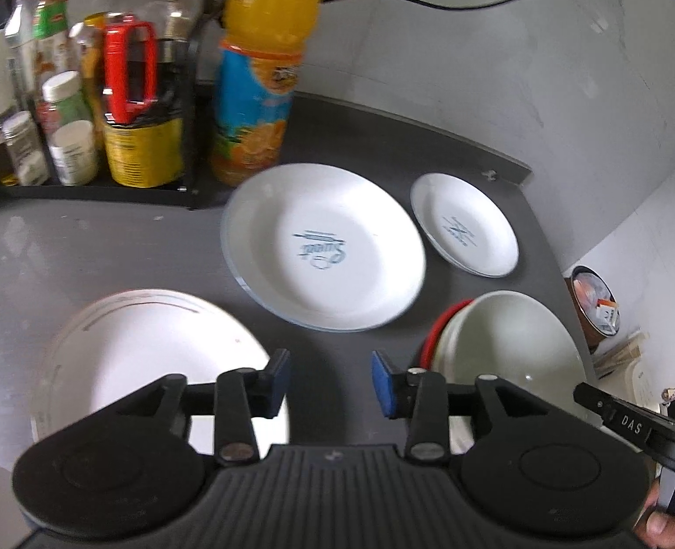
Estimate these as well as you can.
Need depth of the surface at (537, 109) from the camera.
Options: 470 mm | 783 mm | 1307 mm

470 mm

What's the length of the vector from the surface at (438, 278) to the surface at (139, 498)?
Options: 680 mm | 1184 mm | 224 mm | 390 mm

390 mm

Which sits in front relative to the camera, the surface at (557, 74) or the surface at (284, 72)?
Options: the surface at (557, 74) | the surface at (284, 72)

the surface at (284, 72)

